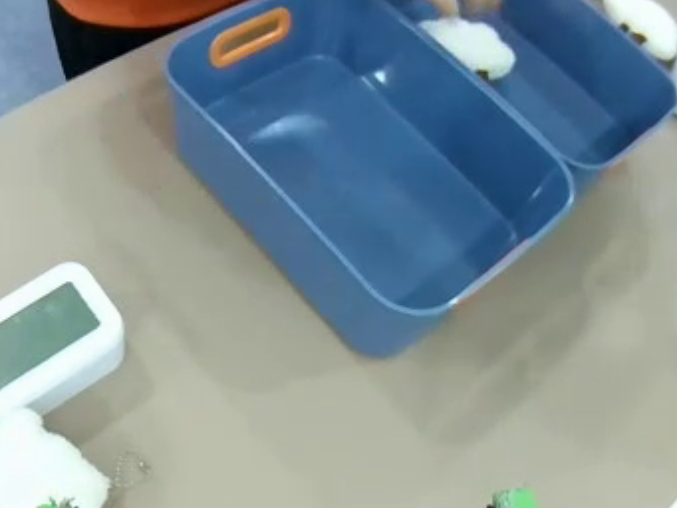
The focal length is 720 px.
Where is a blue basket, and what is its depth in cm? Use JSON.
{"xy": [364, 159], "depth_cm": 58.6}
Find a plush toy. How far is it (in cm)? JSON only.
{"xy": [34, 471], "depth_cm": 40.4}
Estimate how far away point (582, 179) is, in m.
0.523
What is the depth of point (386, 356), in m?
0.514
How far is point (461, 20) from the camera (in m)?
0.626
